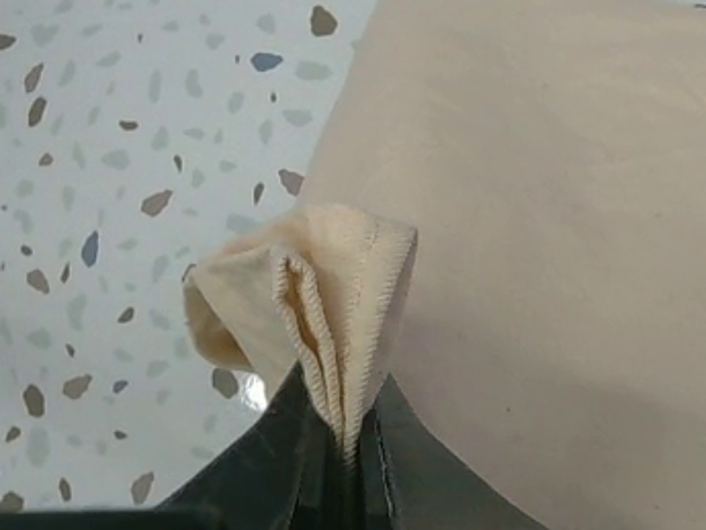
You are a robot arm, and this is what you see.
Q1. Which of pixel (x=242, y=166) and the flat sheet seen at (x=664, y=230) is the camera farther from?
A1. pixel (x=242, y=166)

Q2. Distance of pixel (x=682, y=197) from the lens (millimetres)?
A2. 343

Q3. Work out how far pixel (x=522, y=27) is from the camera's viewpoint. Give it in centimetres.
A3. 39

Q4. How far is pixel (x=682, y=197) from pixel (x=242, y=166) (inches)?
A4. 9

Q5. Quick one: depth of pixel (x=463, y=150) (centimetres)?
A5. 38

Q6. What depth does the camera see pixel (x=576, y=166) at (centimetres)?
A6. 36

